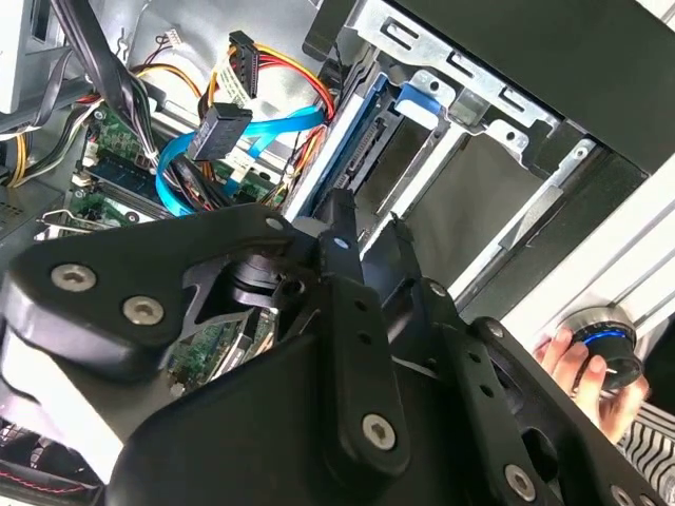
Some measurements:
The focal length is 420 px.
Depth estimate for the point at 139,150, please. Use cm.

32cm

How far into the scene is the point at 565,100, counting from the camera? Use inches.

5in

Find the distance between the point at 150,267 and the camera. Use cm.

8cm

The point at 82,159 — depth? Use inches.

12in

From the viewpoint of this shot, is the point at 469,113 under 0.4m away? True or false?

true

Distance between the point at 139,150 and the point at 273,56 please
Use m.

0.17m

